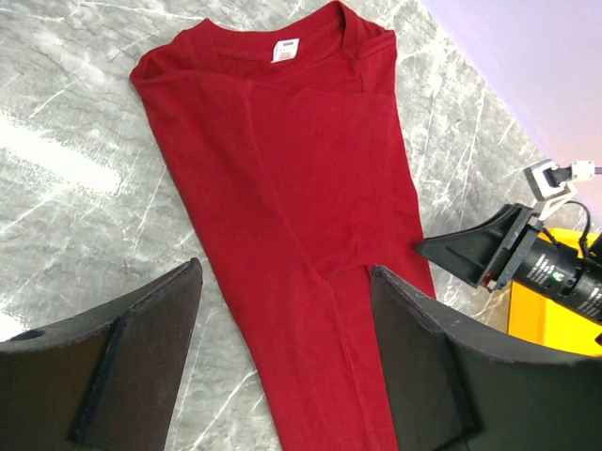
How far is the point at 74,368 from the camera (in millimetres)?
67

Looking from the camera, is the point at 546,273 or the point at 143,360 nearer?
the point at 143,360

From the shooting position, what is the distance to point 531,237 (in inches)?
14.72

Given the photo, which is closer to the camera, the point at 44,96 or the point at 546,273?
the point at 44,96

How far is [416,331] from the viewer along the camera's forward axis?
0.09m

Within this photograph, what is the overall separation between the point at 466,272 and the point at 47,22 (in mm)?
442

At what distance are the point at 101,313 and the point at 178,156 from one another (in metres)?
0.23

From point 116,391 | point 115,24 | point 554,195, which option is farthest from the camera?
point 554,195

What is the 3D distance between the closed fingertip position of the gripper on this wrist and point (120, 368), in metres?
0.08

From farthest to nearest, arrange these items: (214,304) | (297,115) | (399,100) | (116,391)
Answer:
(399,100), (297,115), (214,304), (116,391)

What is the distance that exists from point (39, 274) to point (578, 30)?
596 mm

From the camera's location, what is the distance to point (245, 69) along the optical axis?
0.33m

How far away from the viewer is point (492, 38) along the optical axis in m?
0.48

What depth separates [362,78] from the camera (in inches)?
15.62

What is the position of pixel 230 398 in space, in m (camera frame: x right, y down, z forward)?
(-0.065, 0.162, 0.347)

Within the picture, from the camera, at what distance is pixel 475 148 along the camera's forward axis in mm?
538

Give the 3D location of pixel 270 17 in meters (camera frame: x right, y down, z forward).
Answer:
(-0.028, -0.202, 0.349)

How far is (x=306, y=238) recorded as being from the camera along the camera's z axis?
1.208 ft

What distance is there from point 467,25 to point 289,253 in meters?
0.39

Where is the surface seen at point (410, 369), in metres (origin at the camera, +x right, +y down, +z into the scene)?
(0.029, 0.037, 0.095)

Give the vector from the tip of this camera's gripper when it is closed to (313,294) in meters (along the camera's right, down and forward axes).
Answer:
(0.020, 0.051, 0.229)

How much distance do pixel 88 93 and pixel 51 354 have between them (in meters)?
0.27

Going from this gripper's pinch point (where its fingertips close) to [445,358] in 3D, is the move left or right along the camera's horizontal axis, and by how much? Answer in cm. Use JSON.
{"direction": "right", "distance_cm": 3.5}

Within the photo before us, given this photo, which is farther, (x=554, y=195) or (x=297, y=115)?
(x=554, y=195)

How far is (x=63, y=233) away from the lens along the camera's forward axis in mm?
269

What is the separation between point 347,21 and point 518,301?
0.51 meters

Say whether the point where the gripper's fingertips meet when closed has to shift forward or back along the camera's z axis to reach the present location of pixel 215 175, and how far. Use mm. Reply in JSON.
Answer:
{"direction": "forward", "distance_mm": 171}
